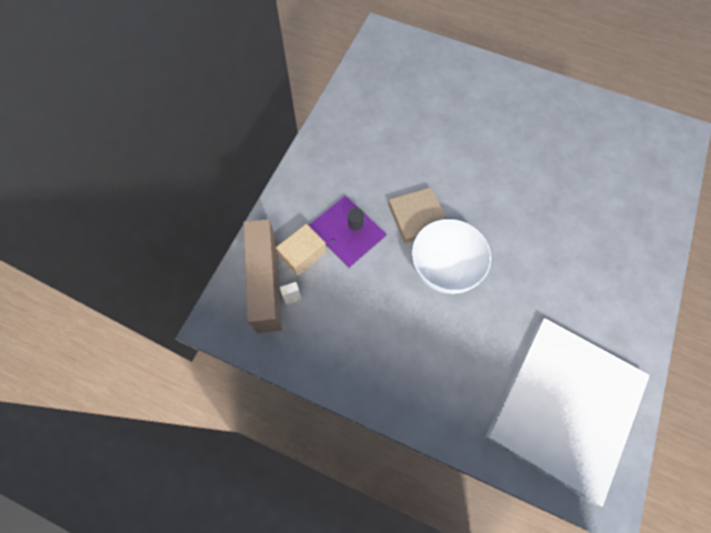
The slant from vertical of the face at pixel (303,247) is 90°.
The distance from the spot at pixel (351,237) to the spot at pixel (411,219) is 13.2 cm.
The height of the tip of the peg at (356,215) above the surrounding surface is 4.0 cm.
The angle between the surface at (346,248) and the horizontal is 2°.
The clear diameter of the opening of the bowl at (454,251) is 14.7 cm.
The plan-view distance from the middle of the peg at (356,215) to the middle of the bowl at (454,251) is 20.8 cm.
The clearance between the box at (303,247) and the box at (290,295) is 3.3 cm.
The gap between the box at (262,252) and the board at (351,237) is 7.1 cm.
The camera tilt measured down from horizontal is 68°.
